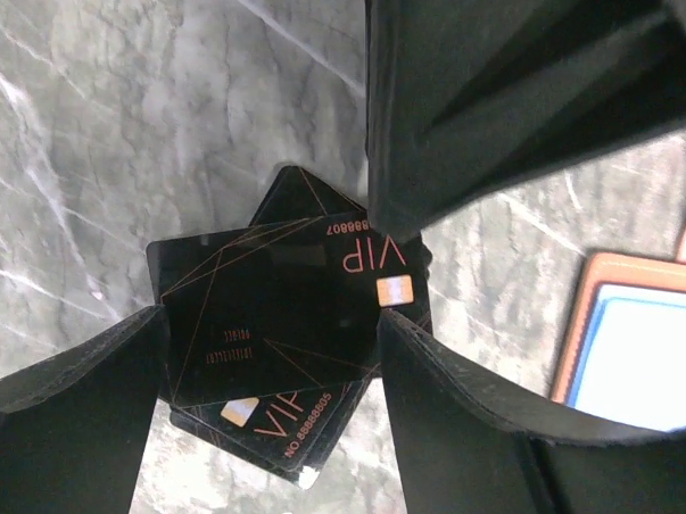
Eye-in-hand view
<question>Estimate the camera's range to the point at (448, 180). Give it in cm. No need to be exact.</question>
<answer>12</answer>
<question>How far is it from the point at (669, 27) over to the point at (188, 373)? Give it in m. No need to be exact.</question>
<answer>0.14</answer>
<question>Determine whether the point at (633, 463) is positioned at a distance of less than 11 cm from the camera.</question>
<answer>Yes.</answer>
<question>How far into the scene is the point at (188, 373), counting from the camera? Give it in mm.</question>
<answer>150</answer>
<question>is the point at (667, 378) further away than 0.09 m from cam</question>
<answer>Yes.</answer>
